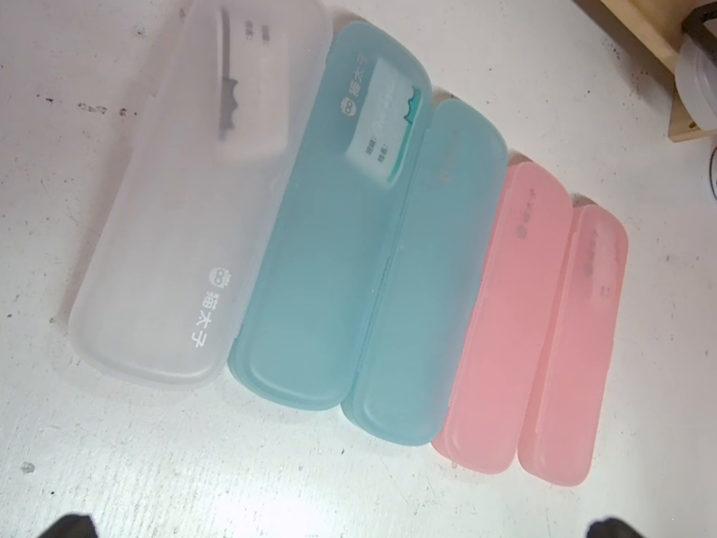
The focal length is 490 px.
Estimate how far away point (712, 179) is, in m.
0.554
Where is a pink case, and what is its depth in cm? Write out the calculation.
Pixel: (512, 312)
Endpoints: (468, 468), (549, 174)
Size in pixels = sqrt((549 - 468)^2 + (468 - 174)^2) = 305 px
Physical size ≈ 22.0 cm
Distance = focal length * physical size / size in pixels = 490 * 22.0 / 305 = 35.3 cm
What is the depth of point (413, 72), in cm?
31.5
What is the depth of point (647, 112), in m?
0.486
